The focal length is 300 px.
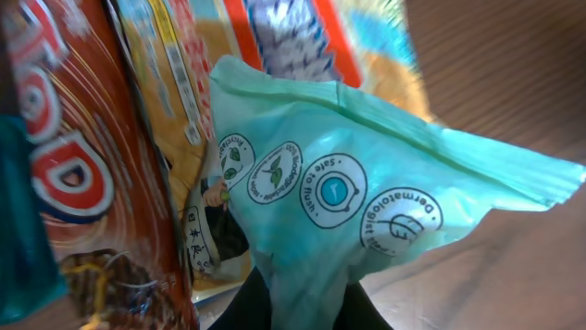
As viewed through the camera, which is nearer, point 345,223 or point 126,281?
point 345,223

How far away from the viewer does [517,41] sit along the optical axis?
0.161 meters

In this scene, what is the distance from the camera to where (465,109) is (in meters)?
0.157

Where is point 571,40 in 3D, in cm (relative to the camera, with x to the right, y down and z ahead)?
(15.5, -6.9, 16.4)

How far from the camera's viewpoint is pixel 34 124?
0.354ft

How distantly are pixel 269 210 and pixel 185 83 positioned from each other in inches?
2.82

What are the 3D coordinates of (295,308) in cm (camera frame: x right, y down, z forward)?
(0.1, 3.1, 6.6)

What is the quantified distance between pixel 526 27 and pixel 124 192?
0.215 metres

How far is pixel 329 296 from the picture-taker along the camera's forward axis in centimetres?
6.6

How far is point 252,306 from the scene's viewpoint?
0.064 m

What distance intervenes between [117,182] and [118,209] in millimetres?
11

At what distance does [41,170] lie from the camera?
10.5 centimetres

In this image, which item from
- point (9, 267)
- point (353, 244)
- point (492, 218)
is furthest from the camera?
point (492, 218)

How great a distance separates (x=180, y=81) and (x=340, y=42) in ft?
0.207

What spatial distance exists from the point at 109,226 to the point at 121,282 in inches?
0.82

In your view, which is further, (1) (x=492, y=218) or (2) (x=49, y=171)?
(1) (x=492, y=218)

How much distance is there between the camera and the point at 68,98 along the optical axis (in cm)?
11.1

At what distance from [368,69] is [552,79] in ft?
0.404

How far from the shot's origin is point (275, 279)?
0.067 m

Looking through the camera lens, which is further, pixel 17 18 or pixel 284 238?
pixel 17 18

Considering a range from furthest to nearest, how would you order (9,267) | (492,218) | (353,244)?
(492,218), (9,267), (353,244)

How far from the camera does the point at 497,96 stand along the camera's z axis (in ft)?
0.523

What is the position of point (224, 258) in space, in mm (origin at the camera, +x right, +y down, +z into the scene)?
(-25, 34, 111)
